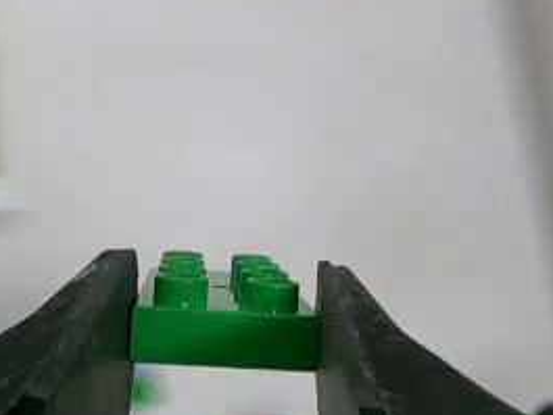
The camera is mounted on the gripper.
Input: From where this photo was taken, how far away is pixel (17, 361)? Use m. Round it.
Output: 0.09 m
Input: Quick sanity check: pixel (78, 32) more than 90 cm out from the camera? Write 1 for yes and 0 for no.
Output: 0
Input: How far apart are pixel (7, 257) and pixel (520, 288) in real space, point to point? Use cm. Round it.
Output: 54 cm
